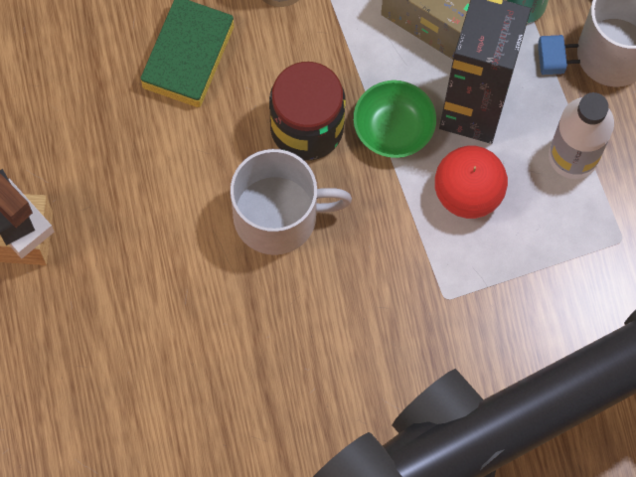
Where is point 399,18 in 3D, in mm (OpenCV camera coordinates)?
(90, -242, 2054)

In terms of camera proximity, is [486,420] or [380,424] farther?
[380,424]

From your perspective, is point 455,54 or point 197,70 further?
point 197,70

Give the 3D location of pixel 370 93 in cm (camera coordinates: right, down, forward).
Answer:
(5.7, -15.7, 202.8)

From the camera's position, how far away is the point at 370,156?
2029 mm

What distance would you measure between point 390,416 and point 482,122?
12.87 inches

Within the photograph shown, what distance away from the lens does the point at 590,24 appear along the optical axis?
6.489 feet

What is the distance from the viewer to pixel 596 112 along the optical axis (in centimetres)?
189.1

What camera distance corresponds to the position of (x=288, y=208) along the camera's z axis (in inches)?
78.96

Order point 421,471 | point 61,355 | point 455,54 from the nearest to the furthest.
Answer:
point 421,471, point 455,54, point 61,355

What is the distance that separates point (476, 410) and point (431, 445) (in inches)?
2.40

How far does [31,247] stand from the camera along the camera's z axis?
1922 mm

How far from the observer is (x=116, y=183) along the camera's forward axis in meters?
2.016

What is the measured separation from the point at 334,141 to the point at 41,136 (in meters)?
0.320

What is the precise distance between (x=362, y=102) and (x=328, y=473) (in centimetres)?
51.9

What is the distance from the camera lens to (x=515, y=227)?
6.578ft

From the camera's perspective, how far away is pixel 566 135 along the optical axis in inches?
75.97
